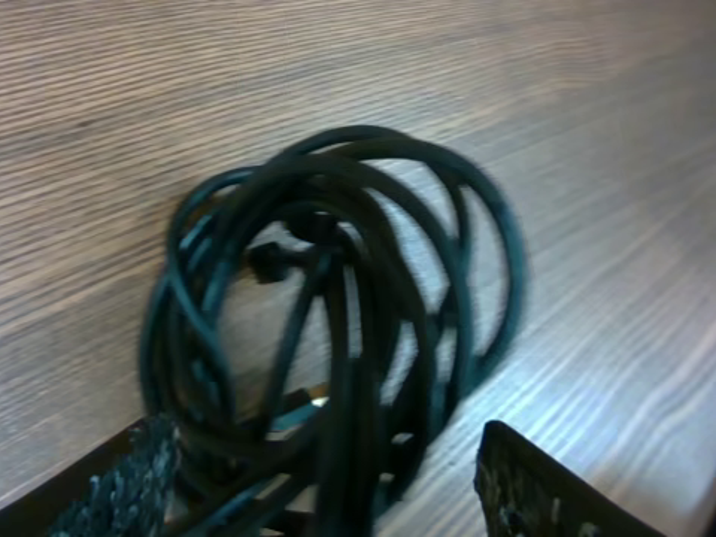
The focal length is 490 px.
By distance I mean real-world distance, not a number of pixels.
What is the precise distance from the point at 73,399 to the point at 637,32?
0.468 metres

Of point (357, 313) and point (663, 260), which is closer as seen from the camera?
point (357, 313)

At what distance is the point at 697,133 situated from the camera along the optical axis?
444 millimetres

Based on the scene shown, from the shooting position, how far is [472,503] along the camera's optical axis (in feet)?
0.827

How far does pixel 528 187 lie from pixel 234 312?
0.202m

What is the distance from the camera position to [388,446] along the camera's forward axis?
4.43 inches

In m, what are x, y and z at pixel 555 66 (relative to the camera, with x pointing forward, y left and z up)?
(0.332, -0.133, 0.136)

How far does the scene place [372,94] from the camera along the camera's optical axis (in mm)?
242

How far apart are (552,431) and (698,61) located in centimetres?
38.6

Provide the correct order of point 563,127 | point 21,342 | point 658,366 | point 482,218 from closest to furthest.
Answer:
1. point 21,342
2. point 482,218
3. point 563,127
4. point 658,366

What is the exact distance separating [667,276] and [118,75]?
0.402 m

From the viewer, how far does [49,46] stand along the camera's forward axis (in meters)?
0.163

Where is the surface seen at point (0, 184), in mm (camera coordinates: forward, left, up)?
(151, 117, 28)

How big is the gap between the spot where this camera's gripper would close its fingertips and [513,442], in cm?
3.5

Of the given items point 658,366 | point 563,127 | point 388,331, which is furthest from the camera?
point 658,366

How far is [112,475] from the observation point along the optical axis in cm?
6.8

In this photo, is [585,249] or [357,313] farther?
[585,249]

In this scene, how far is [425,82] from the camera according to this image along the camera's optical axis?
0.863 feet

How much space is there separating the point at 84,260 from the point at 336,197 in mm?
94

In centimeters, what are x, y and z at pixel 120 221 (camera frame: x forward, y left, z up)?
(17.0, 8.6, 1.7)

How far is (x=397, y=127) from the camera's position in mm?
248

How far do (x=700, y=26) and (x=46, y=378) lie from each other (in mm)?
591

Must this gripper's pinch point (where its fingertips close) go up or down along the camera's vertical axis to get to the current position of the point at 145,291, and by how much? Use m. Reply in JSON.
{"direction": "up", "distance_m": 0.025}

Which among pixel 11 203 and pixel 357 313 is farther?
pixel 11 203

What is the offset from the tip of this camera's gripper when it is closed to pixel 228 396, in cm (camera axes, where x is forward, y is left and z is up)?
(7.6, 4.0, -1.2)

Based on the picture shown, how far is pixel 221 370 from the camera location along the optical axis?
16.7 cm

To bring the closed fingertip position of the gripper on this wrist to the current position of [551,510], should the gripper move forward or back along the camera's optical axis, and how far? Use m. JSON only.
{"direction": "back", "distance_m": 0.027}
